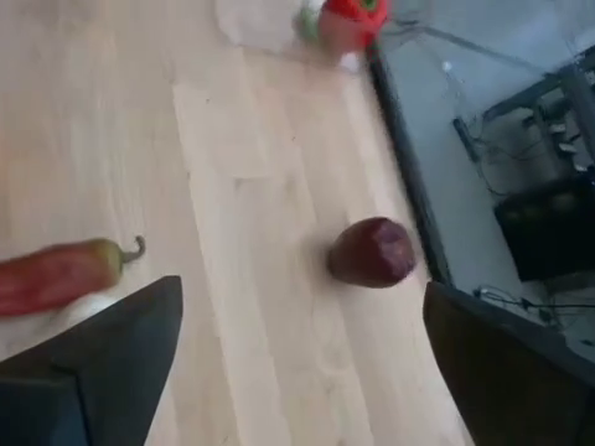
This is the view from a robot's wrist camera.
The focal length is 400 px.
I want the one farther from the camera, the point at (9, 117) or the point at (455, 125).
The point at (455, 125).
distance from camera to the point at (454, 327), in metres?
0.09 metres.
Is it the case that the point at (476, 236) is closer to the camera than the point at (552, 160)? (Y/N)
Y.
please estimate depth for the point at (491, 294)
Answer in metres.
2.16 metres.
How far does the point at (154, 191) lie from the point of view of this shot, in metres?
0.34 metres.
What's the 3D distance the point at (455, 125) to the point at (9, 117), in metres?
2.52 metres.
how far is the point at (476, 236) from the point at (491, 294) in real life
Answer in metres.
0.32 metres.
